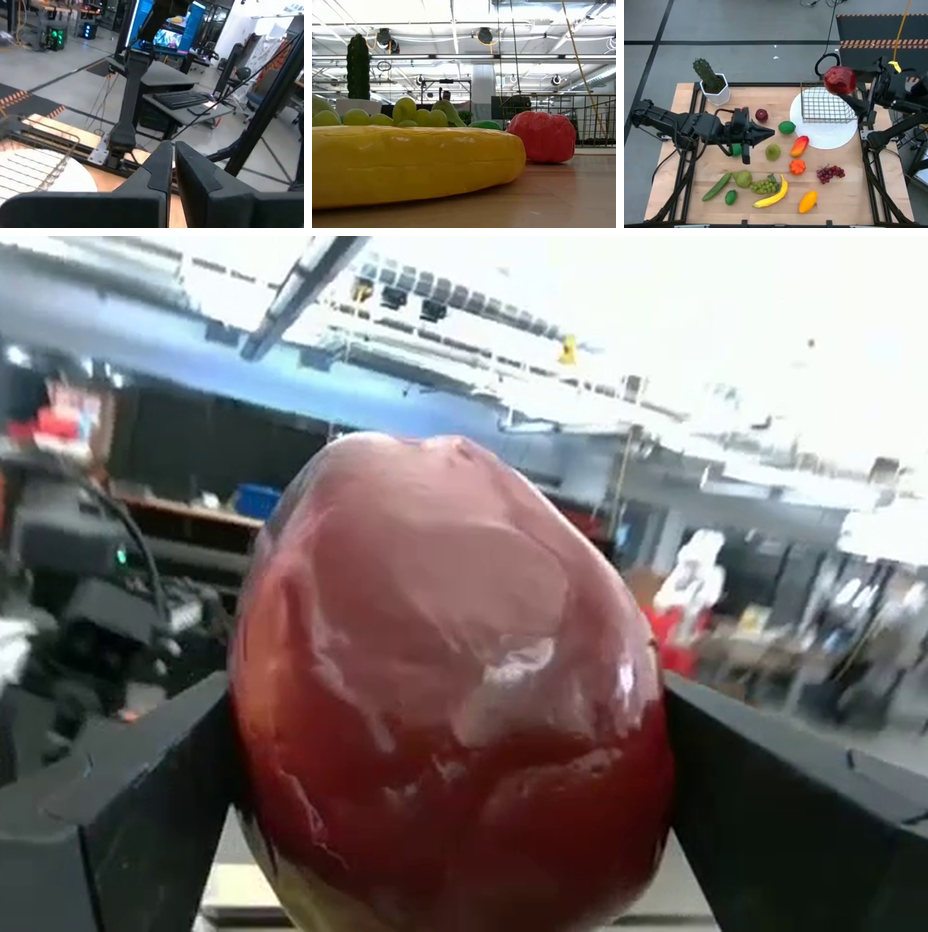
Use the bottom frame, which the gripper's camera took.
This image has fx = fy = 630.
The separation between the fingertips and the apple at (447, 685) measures 0.03 m.
